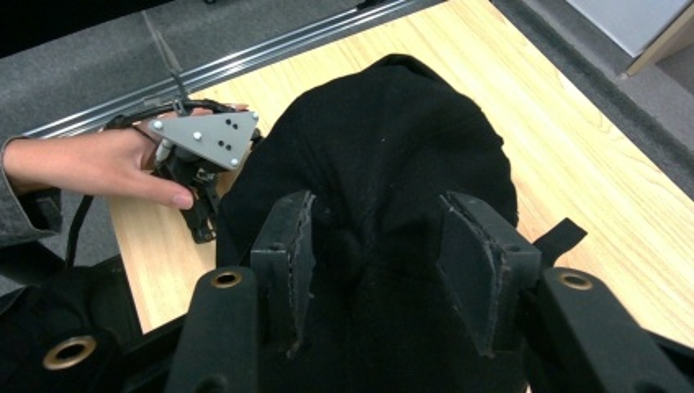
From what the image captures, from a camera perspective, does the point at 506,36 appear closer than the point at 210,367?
No

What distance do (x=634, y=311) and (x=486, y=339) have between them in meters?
0.40

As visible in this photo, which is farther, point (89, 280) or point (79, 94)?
point (79, 94)

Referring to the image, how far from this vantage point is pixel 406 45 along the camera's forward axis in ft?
1.71

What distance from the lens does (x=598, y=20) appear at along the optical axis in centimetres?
127.5

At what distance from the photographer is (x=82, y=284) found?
42.5cm

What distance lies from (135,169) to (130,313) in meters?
0.19

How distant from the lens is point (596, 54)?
132.0 centimetres

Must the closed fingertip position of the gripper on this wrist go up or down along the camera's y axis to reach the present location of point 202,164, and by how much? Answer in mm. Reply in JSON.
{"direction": "up", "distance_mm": 34}

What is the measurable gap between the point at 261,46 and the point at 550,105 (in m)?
1.11

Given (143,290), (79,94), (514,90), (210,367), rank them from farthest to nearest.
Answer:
(79,94) → (514,90) → (143,290) → (210,367)

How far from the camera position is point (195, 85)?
1.23m

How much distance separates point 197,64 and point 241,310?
4.629 feet

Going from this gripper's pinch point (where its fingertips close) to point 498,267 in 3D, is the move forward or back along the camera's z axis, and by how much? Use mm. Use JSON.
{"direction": "back", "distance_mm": 41}

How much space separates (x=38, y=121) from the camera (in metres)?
1.16

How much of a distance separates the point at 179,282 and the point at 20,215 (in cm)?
14.8

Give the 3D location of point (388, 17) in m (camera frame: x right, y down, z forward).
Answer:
(0.167, -0.704, 1.394)

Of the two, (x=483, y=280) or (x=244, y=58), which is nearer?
(x=483, y=280)

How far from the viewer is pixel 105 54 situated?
128.5cm

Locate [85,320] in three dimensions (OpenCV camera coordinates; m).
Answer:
(-0.293, 0.139, 0.397)

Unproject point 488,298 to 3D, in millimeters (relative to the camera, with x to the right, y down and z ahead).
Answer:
(30, 21, 74)

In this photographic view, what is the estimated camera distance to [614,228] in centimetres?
39.9

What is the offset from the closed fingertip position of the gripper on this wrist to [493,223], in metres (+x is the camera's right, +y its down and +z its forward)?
(0.025, 0.000, -0.031)

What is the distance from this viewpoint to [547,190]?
42.0 cm

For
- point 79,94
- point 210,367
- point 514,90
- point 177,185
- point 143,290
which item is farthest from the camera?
point 79,94

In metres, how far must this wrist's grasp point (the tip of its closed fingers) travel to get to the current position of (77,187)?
0.31

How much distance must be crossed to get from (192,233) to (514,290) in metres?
0.31
